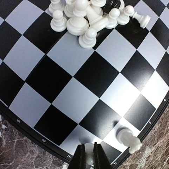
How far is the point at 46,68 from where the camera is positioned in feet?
0.34

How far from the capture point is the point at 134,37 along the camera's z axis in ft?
0.37

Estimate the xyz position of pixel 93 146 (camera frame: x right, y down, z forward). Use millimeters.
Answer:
(7, 49, 87)

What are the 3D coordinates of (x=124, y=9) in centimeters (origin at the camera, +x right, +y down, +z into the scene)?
(3.6, -6.9, 9.3)

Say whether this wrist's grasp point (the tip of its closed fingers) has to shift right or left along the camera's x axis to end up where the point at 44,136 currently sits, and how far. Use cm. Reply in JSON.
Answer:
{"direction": "left", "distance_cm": 4.4}

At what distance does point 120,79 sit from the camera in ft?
0.37

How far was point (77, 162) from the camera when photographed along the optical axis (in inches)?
2.52

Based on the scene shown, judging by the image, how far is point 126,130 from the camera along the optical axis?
0.11 m

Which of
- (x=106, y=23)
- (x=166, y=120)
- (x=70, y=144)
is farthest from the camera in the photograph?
(x=166, y=120)

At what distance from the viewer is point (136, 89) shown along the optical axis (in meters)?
0.12

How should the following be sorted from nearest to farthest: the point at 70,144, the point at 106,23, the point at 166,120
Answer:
the point at 106,23, the point at 70,144, the point at 166,120

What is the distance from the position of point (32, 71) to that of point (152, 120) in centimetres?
13.8

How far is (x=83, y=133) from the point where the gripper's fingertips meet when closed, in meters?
0.02

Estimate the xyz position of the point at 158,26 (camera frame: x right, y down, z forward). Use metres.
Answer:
(0.089, -0.071, 0.116)

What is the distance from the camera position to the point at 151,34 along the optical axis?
115 millimetres

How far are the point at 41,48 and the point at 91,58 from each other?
0.154 feet

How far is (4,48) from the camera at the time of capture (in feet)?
0.32

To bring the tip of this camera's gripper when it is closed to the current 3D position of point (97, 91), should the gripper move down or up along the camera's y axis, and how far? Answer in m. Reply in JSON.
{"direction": "up", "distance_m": 0.048}

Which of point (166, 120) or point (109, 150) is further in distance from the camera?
point (166, 120)

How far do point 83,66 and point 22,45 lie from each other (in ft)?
0.20

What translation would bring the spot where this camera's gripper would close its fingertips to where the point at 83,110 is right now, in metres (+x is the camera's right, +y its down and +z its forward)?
(-0.005, -0.030, 0.018)

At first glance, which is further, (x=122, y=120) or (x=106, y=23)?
(x=122, y=120)

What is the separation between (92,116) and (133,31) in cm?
9.7

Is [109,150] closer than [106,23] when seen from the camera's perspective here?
No

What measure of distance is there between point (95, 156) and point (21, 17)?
14.0 centimetres

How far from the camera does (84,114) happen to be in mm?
111

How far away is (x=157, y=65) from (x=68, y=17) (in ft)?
0.35
